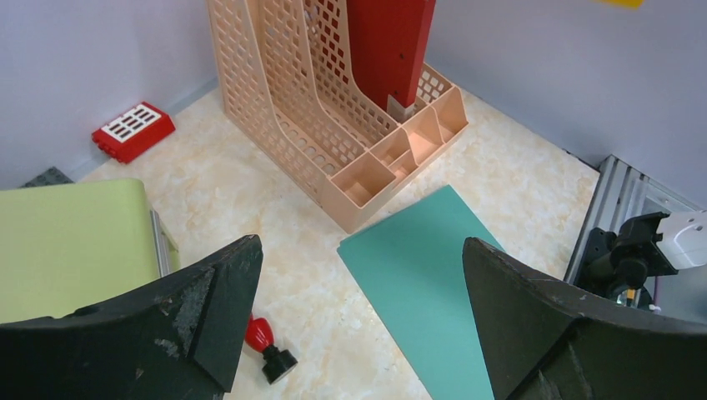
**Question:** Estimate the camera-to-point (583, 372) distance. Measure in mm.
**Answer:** 68

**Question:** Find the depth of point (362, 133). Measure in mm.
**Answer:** 671

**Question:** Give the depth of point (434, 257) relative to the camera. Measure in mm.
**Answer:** 578

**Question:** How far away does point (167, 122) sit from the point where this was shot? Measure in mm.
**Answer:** 584

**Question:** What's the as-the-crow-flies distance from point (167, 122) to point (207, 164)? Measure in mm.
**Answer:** 93

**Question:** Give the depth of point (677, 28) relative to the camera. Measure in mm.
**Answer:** 582

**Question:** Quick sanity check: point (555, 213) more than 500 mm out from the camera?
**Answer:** yes

